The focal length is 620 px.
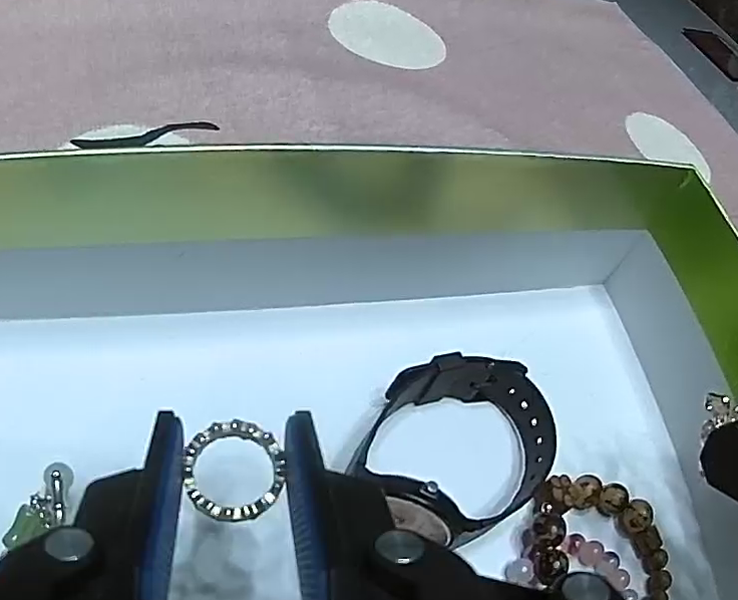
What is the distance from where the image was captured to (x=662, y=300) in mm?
226

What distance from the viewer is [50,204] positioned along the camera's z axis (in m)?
0.137

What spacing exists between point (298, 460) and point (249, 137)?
18.3 cm

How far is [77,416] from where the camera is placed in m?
0.164

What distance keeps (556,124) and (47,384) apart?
0.953 feet

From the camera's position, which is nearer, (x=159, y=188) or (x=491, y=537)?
(x=159, y=188)

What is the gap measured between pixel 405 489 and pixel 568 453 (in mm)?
84

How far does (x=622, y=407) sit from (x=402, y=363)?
93 millimetres

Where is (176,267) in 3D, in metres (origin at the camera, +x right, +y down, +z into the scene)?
(-0.055, -0.009, 0.172)

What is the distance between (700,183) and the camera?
0.662ft

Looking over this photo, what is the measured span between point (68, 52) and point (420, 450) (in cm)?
24.1

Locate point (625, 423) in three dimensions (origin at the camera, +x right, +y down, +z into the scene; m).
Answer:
(0.101, 0.047, 0.222)

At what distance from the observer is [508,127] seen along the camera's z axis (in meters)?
0.315

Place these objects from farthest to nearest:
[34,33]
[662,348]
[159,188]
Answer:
[34,33] → [662,348] → [159,188]

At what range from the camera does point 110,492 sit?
0.291 feet

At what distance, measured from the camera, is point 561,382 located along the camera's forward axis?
0.224 metres

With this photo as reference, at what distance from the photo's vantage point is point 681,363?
8.58 inches

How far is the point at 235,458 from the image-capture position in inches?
6.77

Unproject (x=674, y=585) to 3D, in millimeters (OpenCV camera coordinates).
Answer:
(117, 102, 188)

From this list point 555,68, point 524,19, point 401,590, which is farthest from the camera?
point 524,19

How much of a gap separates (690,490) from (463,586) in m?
0.181

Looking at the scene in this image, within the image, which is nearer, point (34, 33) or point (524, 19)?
point (34, 33)

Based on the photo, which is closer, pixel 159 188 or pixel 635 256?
pixel 159 188
